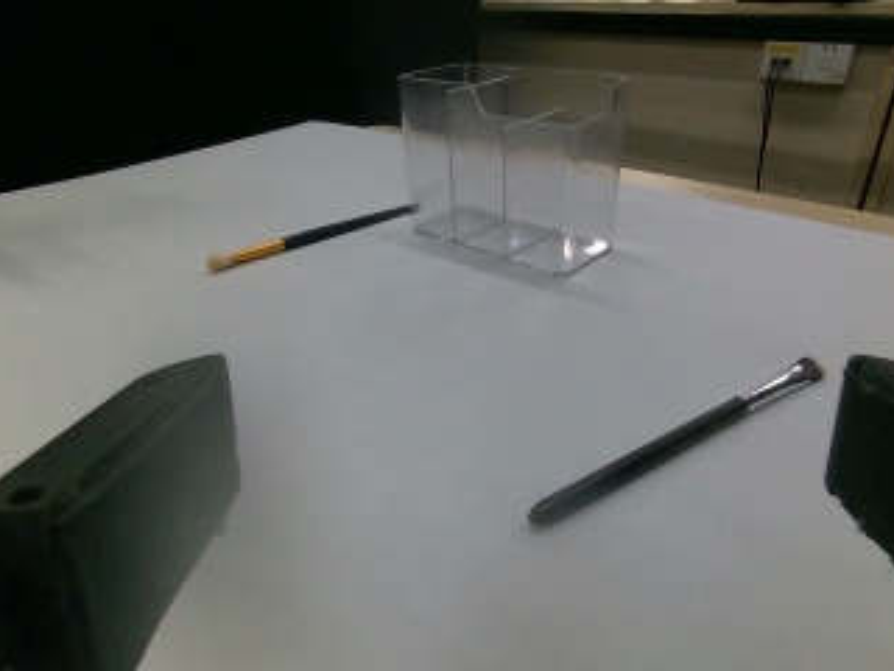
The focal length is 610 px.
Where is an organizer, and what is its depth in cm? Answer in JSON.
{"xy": [512, 130], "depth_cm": 32.2}
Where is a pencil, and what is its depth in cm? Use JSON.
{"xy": [222, 261], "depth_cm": 37.1}
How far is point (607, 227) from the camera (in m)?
0.364
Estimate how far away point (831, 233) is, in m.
0.388
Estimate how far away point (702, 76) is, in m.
1.431
